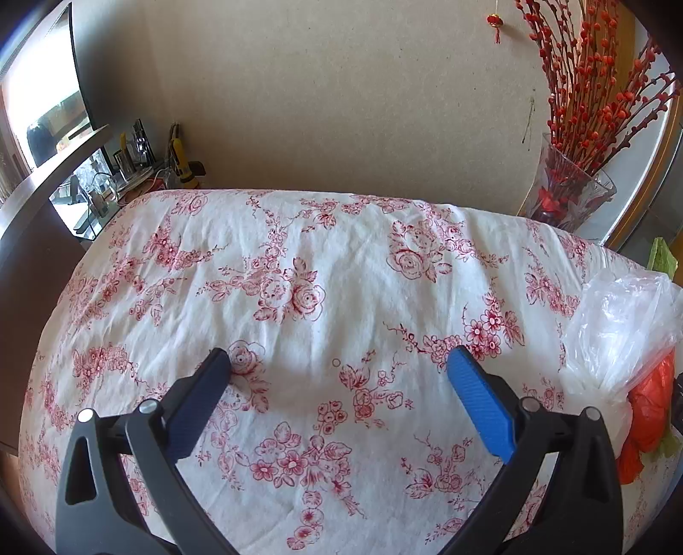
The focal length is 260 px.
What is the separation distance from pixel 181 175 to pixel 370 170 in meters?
0.569

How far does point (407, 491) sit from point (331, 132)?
64.3cm

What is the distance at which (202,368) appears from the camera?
0.281ft

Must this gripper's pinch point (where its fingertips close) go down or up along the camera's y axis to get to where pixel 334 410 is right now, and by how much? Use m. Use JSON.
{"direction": "down", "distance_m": 0.020}

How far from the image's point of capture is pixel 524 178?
19.31 inches

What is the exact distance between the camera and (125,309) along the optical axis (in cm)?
12.6

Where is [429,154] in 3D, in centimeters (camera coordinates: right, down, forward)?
(21.0, -29.1, 53.7)

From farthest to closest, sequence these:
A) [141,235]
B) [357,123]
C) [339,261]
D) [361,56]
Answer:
[357,123], [361,56], [141,235], [339,261]

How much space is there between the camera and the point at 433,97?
42.3 centimetres

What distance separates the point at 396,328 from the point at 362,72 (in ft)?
1.765

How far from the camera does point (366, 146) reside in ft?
1.845

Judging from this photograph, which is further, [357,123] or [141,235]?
[357,123]

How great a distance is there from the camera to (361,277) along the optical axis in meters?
0.132

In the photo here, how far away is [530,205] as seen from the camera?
320 millimetres

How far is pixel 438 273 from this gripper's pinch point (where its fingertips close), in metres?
0.065

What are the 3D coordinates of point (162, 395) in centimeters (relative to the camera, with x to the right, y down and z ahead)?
(-8.8, 5.8, 9.9)

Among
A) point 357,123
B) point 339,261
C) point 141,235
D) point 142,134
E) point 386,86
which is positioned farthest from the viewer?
point 142,134

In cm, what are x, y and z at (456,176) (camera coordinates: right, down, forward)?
(28.8, -25.1, 56.3)

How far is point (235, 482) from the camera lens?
0.080m

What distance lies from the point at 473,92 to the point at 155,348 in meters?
0.623

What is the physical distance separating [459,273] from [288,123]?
593mm

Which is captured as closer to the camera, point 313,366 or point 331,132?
point 313,366

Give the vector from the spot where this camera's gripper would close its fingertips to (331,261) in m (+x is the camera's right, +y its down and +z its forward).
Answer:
(-0.004, -0.044, 0.006)

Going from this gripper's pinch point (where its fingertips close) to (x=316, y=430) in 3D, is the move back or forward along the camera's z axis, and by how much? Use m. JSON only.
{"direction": "back", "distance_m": 0.035}

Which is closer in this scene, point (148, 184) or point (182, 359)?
point (182, 359)

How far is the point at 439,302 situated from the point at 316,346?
6.5cm

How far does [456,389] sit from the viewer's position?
0.097 meters
